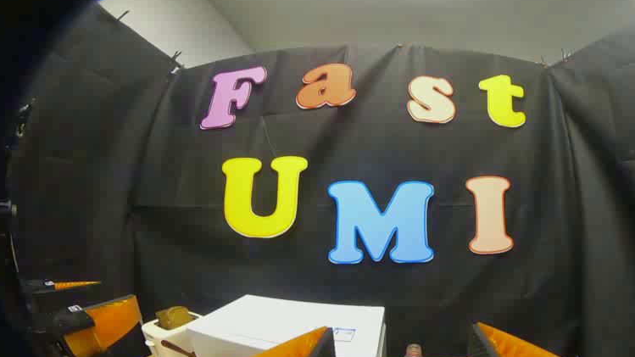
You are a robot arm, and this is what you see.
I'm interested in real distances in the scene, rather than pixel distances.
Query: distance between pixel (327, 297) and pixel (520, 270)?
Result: 67.9 centimetres
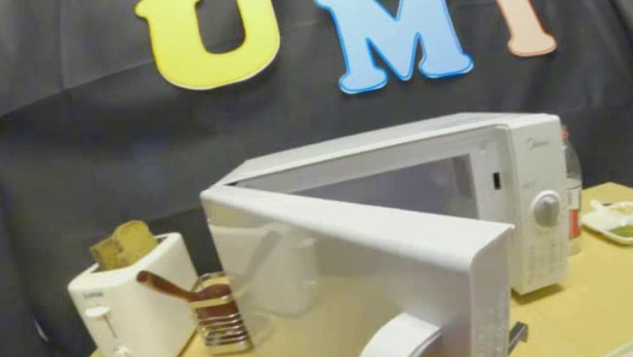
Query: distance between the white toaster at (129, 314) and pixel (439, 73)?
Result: 87.2 centimetres
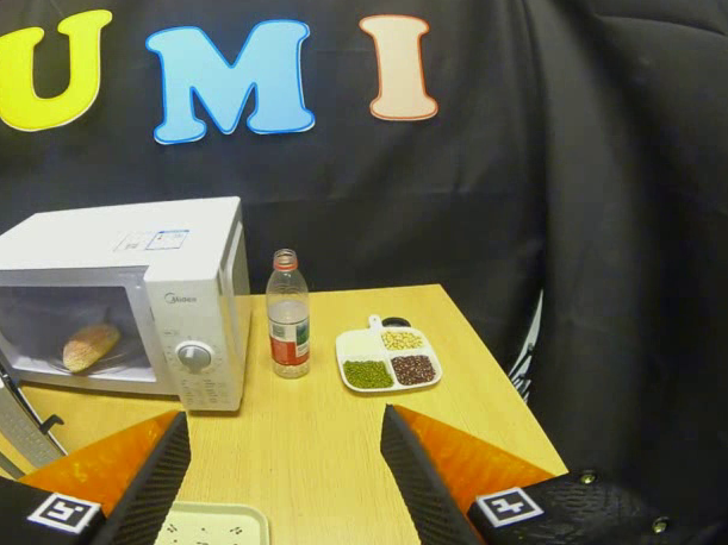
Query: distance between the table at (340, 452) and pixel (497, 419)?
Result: 22.5 centimetres
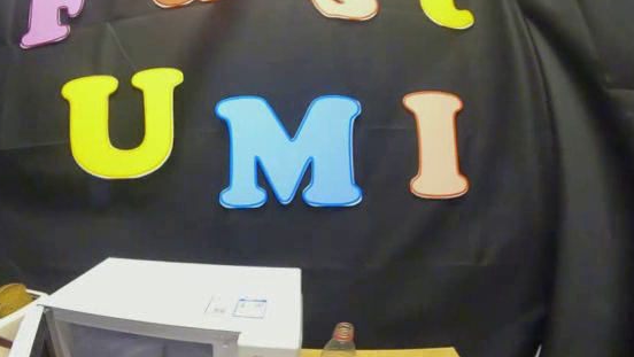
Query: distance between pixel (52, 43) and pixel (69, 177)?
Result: 45.9 centimetres
